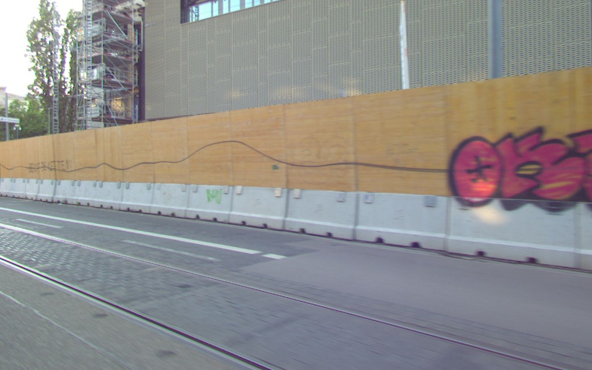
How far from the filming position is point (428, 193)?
8548mm

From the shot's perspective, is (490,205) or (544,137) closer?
(544,137)

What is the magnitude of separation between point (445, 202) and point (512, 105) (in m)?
2.01

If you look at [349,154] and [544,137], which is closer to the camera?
[544,137]

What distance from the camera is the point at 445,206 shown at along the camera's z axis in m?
8.31

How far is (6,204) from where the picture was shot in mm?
19953

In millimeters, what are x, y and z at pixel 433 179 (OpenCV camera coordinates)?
(2595, -113, 8481)

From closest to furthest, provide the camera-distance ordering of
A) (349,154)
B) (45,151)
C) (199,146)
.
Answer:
(349,154)
(199,146)
(45,151)

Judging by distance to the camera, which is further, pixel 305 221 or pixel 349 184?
pixel 305 221

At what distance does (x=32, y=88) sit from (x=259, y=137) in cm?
5404

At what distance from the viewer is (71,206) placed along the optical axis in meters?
18.6

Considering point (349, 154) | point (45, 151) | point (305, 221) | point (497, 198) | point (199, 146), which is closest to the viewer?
point (497, 198)

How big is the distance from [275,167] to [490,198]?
201 inches

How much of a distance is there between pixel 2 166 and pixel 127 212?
562 inches

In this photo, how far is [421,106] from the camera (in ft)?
27.7

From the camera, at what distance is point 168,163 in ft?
46.5

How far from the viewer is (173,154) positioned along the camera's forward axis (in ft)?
45.8

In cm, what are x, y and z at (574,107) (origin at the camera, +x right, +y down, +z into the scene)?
(424, -115, 684)

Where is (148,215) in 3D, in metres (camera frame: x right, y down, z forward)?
(-4.87, 0.99, 14.73)

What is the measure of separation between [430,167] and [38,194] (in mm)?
19624

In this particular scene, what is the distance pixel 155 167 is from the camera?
14686 mm

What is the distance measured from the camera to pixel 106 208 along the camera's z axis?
54.6 ft

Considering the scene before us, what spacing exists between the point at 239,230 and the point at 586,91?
7.65 metres
